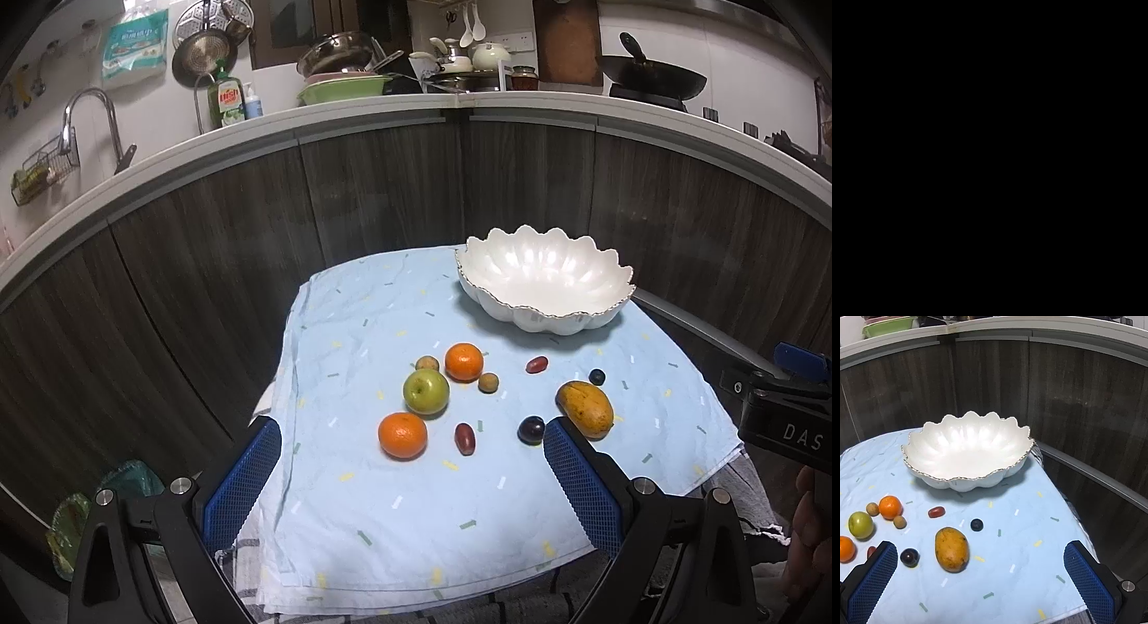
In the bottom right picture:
The span of the yellow mango @ (952, 549) from edge to edge is 49 mm.
The picture puts the white counter @ (978, 325) at a depth of 514 mm.
The picture puts the yellow mango @ (952, 549) at a depth of 266 mm.
